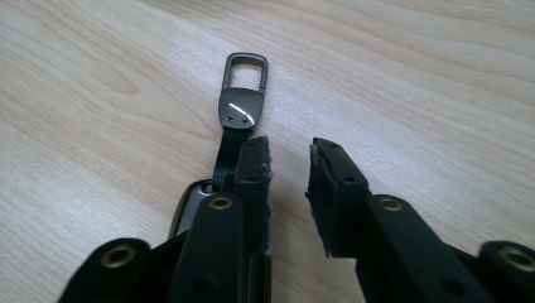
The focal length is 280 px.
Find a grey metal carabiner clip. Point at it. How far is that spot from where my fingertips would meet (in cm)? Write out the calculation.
Where the fingertips would meet: pixel (288, 167), depth ≈ 11.2 cm
Grey metal carabiner clip: pixel (240, 100), depth ≈ 12.8 cm
Forward = object depth − fingertip depth = 12.8 − 11.2 = 1.6 cm
Right of the fingertips ≈ -2.1 cm
Down from the fingertips ≈ -3.0 cm
Straight-line distance = √(forward² + right² + down²) = √(1.6² + (-2.1)² + (-3.0)²) = 4.0 cm
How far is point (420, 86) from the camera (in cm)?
14.2
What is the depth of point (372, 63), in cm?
14.5
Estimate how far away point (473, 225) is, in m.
0.125
